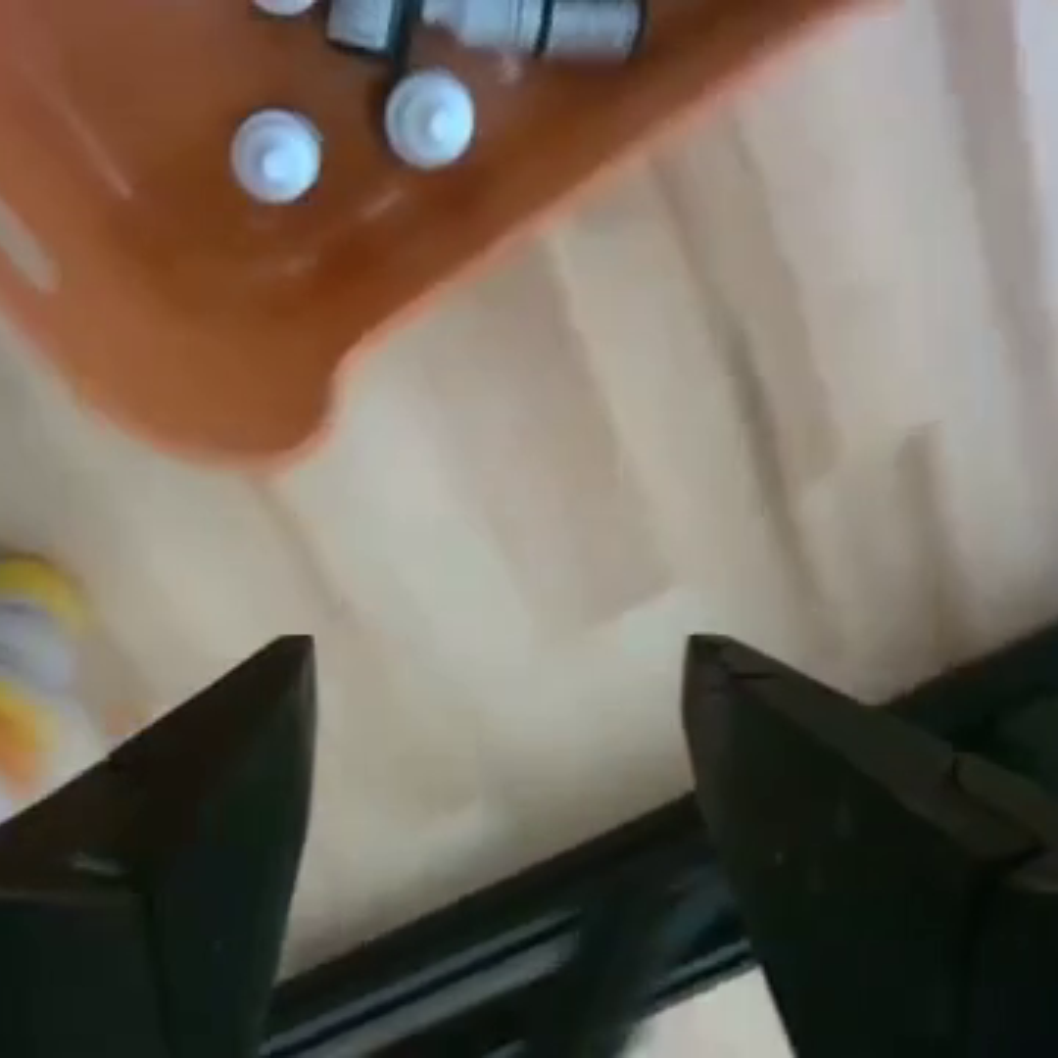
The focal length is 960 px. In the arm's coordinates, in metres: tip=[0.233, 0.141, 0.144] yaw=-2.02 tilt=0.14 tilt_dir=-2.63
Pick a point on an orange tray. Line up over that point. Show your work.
Orange tray: at (39, 116)
Going straight down, the gripper lands at: (406, 343)
Gap right in the image ≈ -0.081 m
Gap up in the image ≈ 0.056 m
Image right, in the arm's axes = (cos(yaw), sin(yaw)) = (cos(-2.02), sin(-2.02)) = (-0.434, -0.901)
Image up, in the arm's axes = (-sin(yaw), cos(yaw)) = (0.901, -0.434)
Move = gap right × image right + gap up × image up = -0.081 × (-0.434, -0.901) + 0.056 × (0.901, -0.434) = (0.086, 0.049) m
Target = tip + move = (0.233, 0.141) + (0.086, 0.049) = (0.319, 0.190) m
Length of the move = √(0.086² + 0.049²) = 0.099 m
Already lined up (within 0.02 m)? 0.099 ≥ 0.02, so no
